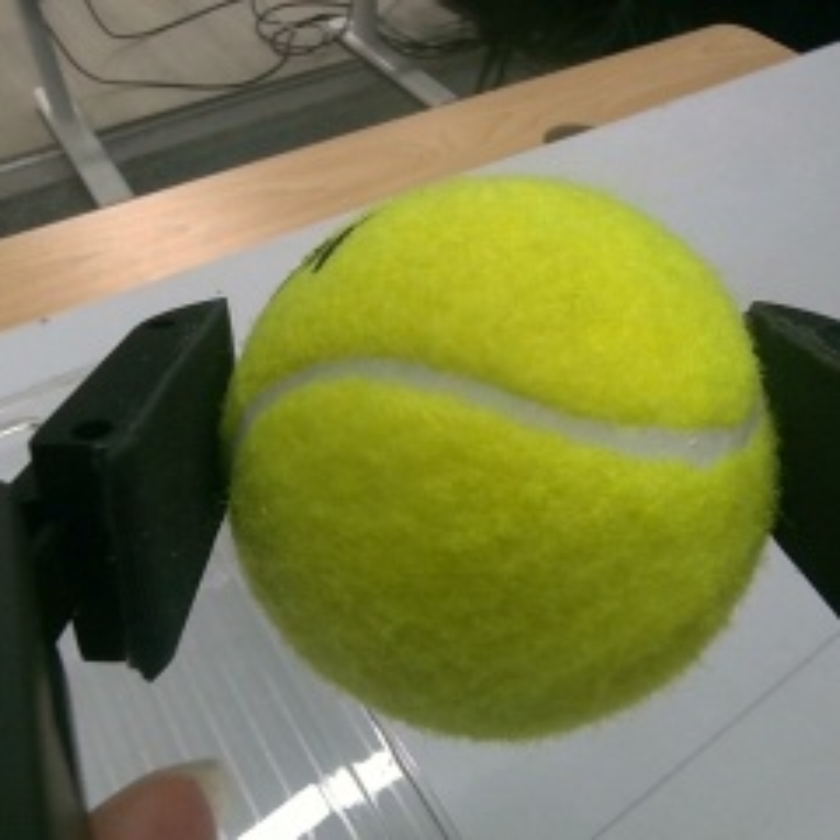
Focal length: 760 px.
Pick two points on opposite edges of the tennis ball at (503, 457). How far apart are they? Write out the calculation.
Actual span ~ 6.5 cm
Edge pixels: (235, 521), (763, 396)
Apparent span = sqrt((763 - 235)**2 + (521 - 396)**2) = 543 px
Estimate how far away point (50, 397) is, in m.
0.314
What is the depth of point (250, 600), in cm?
25.7
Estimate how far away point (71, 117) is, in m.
1.618
